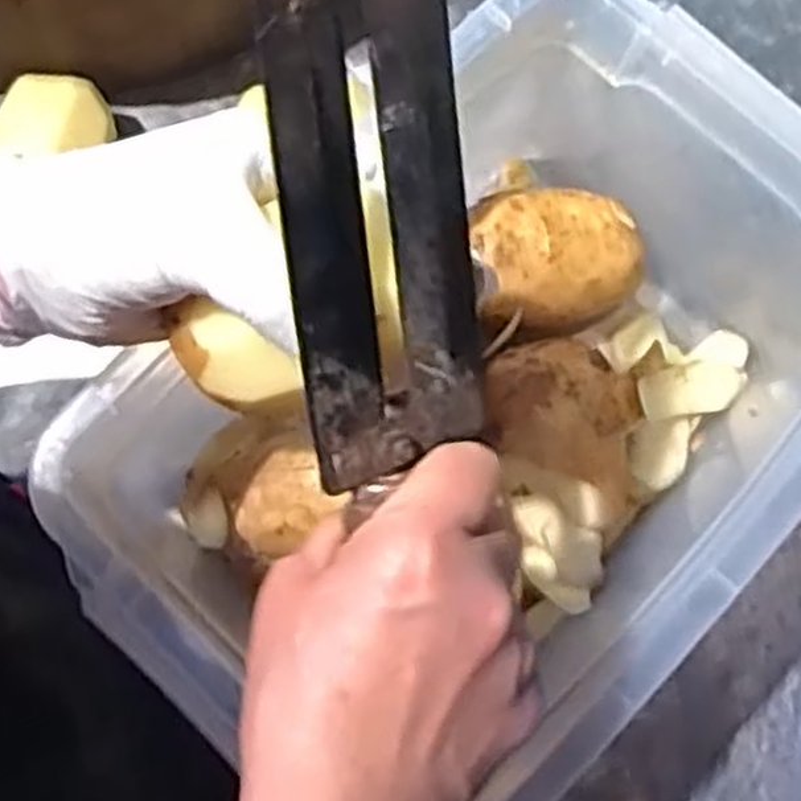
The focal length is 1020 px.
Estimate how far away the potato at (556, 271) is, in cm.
50.6
